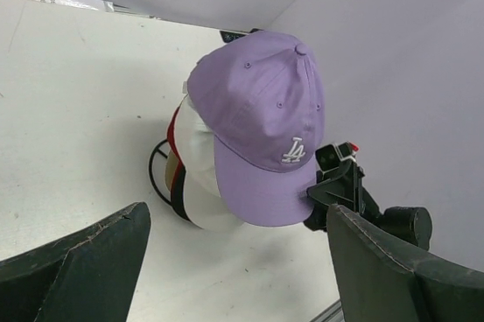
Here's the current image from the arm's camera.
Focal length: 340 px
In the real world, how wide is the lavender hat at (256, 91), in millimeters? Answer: 144 mm
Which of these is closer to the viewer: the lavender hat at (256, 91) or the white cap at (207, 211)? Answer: The lavender hat
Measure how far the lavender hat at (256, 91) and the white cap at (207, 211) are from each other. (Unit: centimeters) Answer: 23.4 cm
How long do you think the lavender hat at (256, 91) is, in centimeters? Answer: 24.3 cm
